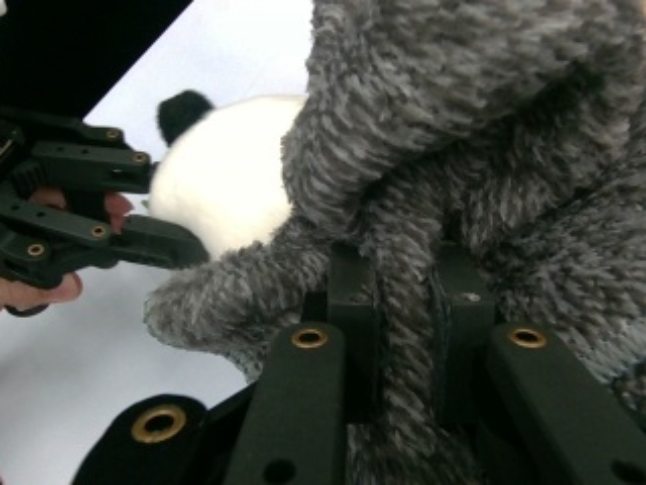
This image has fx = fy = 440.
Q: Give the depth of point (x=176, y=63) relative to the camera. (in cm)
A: about 42 cm
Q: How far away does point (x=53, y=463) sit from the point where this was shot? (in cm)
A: about 31 cm
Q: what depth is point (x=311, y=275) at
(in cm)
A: about 9 cm
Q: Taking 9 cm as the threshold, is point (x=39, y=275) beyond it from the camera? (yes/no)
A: yes
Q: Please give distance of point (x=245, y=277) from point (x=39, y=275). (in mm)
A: about 131 mm
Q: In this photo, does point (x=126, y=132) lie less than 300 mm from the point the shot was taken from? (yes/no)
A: no
